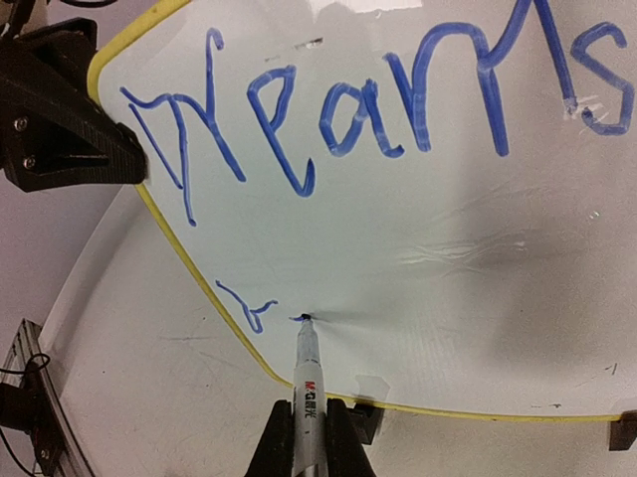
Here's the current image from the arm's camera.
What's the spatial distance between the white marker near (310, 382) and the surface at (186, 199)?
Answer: about 3.2 inches
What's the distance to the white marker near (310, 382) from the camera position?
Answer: about 4.1 inches
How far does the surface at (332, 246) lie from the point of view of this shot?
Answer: about 4.5 inches
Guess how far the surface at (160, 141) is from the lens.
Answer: about 4.4 inches
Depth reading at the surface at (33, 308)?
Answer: about 18.2 inches
